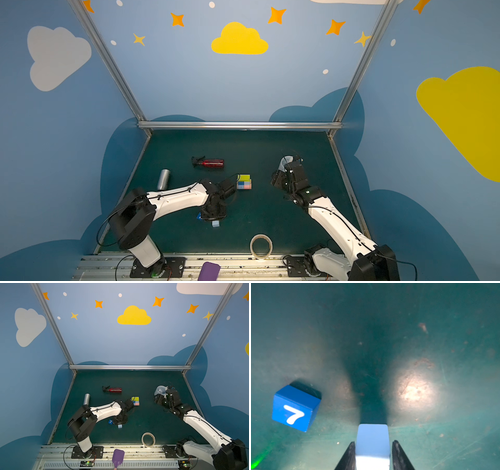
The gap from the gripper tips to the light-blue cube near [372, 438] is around 0.7 centimeters.
